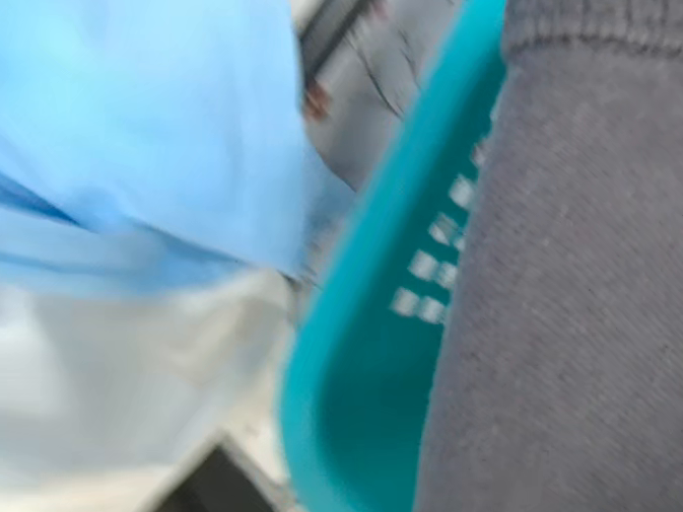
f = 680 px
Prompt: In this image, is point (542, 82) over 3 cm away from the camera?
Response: Yes.

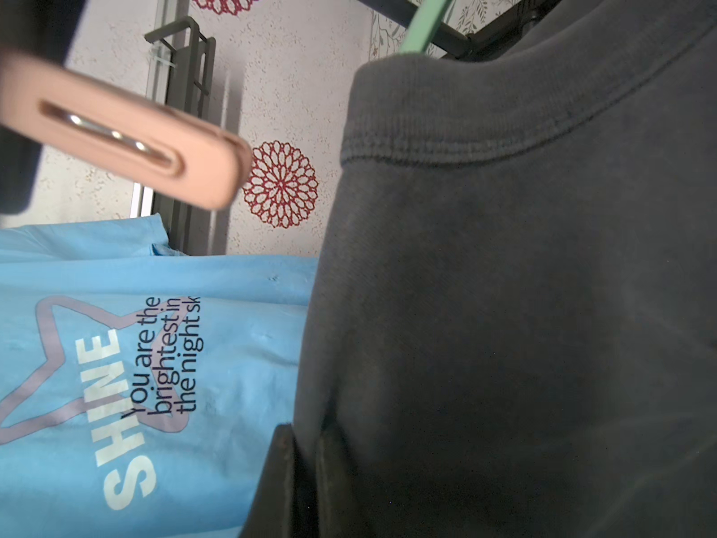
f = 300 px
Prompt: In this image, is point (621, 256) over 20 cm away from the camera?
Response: No.

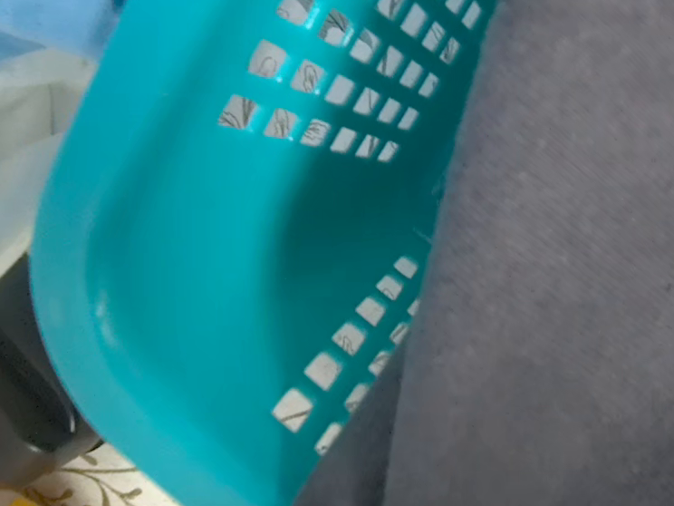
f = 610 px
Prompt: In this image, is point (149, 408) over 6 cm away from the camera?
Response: Yes.

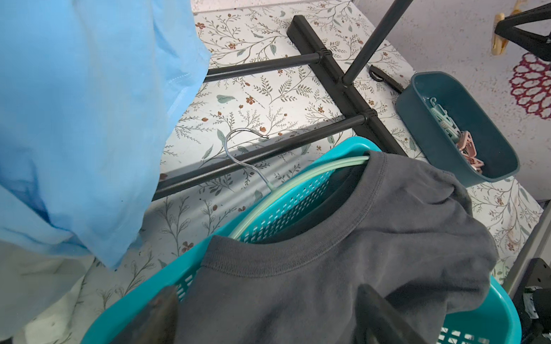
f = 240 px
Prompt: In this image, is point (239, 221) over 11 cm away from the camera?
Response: Yes.

